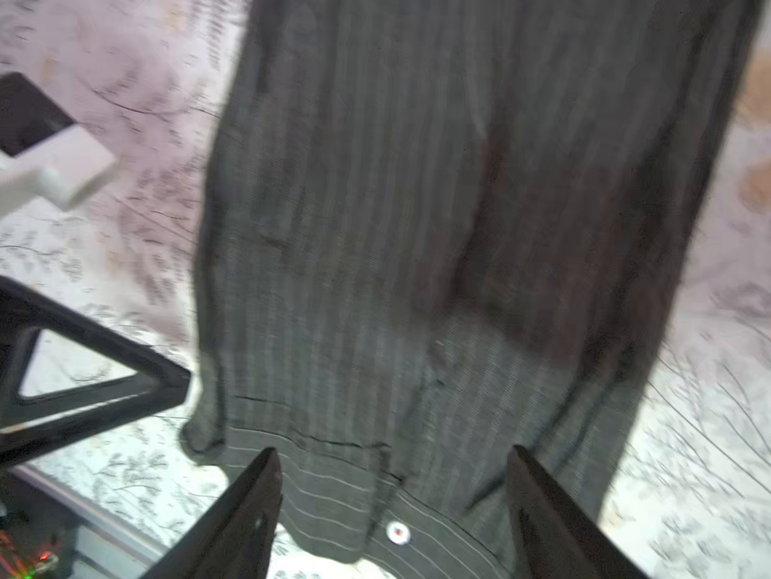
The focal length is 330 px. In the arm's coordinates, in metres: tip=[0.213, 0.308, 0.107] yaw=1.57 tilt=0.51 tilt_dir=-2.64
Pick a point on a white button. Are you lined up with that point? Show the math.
White button: pixel (397, 531)
Going straight down, the gripper lands at: (431, 375)
Error right in the image: about -0.020 m
Error up in the image: about -0.085 m
Image right, in the arm's axes = (cos(yaw), sin(yaw)) = (cos(1.57), sin(1.57)) = (0.001, 1.000)
Image up, in the arm's axes = (-sin(yaw), cos(yaw)) = (-1.000, 0.001)
Move = error right * image right + error up * image up = -0.020 * (0.001, 1.000) + (-0.085) * (-1.000, 0.001) = (0.085, -0.020) m
Target = tip + move = (0.213, 0.308) + (0.085, -0.020) = (0.298, 0.288) m
Distance to move = sqrt(0.085^2 + (-0.020)^2) = 0.087 m
Lined up (within 0.02 m)? 0.087 >= 0.02, so no
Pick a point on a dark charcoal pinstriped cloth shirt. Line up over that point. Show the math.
Dark charcoal pinstriped cloth shirt: pixel (461, 159)
Going straight down, the gripper lands at: (431, 375)
Error right in the image: about 0.017 m
Error up in the image: about 0.106 m
Image right, in the arm's axes = (cos(yaw), sin(yaw)) = (cos(1.57), sin(1.57)) = (0.001, 1.000)
Image up, in the arm's axes = (-sin(yaw), cos(yaw)) = (-1.000, 0.001)
Move = error right * image right + error up * image up = 0.017 * (0.001, 1.000) + 0.106 * (-1.000, 0.001) = (-0.106, 0.017) m
Target = tip + move = (0.213, 0.308) + (-0.106, 0.017) = (0.107, 0.325) m
Distance to move = sqrt((-0.106)^2 + 0.017^2) = 0.107 m
Lined up before the move (within 0.02 m)? 0.107 >= 0.02, so no
